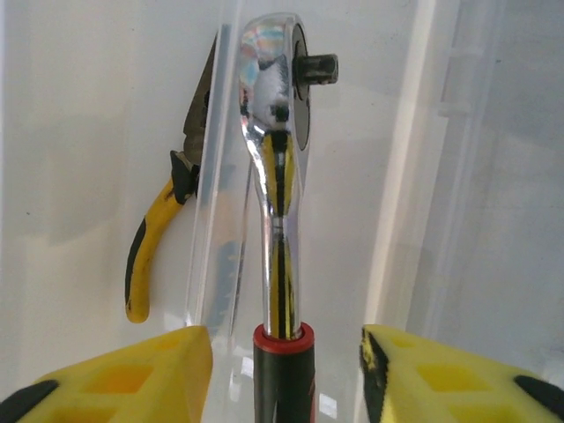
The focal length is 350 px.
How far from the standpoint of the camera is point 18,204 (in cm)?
13.4

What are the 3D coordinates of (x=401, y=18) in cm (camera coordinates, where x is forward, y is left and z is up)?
(16.0, -5.8, 9.0)

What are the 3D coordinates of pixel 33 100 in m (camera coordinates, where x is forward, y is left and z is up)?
(0.133, 0.095, 0.044)

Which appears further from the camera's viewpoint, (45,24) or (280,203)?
(45,24)

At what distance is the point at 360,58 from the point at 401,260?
100 millimetres

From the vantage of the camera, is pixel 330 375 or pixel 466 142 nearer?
pixel 466 142

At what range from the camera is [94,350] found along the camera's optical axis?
0.661 feet

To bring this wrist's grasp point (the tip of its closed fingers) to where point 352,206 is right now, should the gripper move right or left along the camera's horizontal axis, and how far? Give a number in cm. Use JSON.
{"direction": "right", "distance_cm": 3.6}

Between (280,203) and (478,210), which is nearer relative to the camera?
(280,203)

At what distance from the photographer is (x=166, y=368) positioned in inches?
2.64

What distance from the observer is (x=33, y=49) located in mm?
131

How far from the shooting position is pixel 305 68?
8.1cm

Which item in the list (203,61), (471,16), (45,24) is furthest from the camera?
(203,61)

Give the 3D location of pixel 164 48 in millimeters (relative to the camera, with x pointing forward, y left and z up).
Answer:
(182, 60, 87)

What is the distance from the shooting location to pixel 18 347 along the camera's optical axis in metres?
0.14

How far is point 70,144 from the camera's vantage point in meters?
0.15

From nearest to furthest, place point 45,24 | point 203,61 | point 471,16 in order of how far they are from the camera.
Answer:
point 45,24
point 471,16
point 203,61

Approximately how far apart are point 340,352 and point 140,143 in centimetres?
15.7

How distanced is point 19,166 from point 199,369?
109mm

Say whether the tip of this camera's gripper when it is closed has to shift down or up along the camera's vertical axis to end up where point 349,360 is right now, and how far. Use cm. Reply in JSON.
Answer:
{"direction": "down", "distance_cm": 4.4}

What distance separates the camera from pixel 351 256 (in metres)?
0.18

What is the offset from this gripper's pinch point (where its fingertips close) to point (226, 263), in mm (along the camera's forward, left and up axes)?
(96, 29, 8)

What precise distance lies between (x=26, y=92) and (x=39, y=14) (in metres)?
0.03

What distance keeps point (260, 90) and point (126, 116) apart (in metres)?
0.14

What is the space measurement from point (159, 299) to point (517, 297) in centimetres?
18.7

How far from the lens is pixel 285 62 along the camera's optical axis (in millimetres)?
75

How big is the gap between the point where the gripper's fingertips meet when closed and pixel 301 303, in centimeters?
9.3
